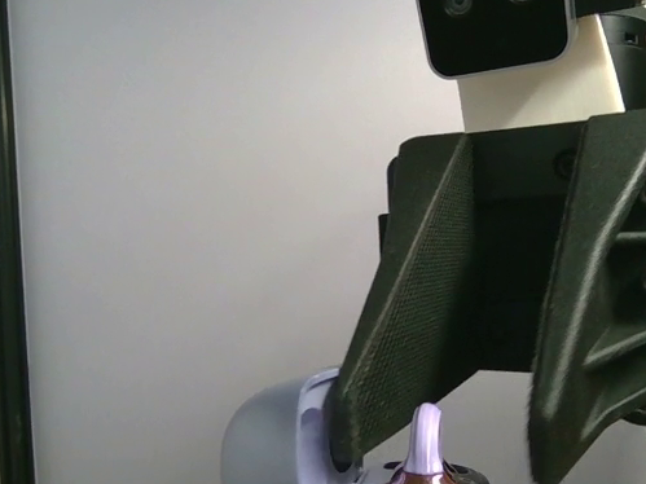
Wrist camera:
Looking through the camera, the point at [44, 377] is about 847 mm away.
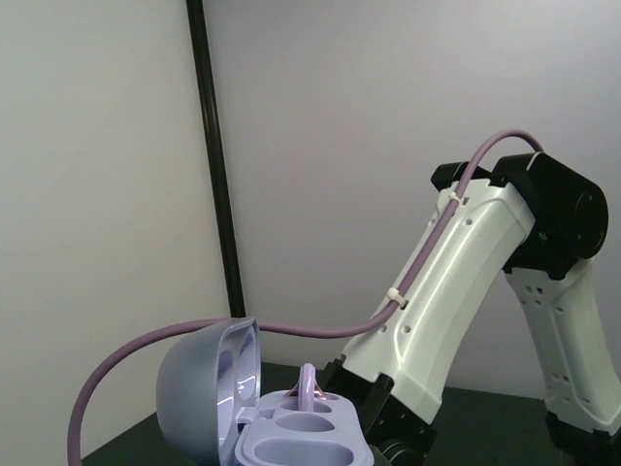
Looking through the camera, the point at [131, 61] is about 861 mm away.
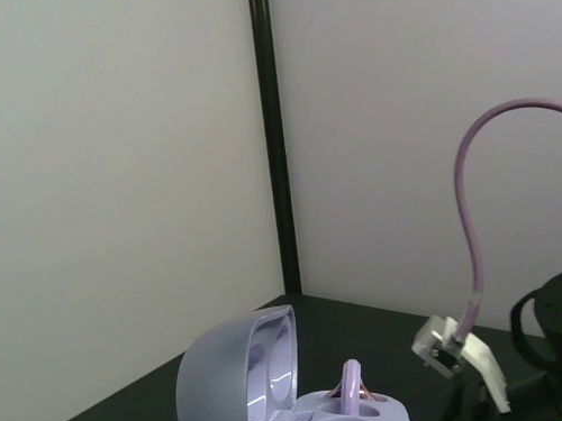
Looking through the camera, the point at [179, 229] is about 899 mm away.
